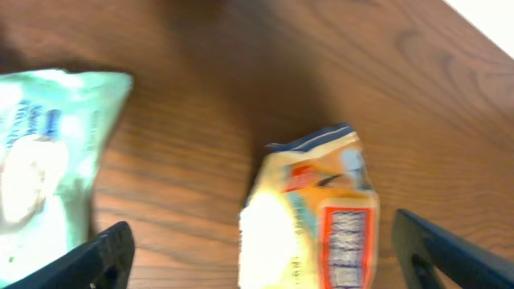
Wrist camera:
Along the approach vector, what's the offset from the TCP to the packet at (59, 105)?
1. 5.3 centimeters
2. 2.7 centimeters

1.

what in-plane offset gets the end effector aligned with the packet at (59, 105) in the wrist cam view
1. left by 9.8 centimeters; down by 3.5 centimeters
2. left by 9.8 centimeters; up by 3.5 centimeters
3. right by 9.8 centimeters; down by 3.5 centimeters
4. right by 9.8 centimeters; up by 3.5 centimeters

2.

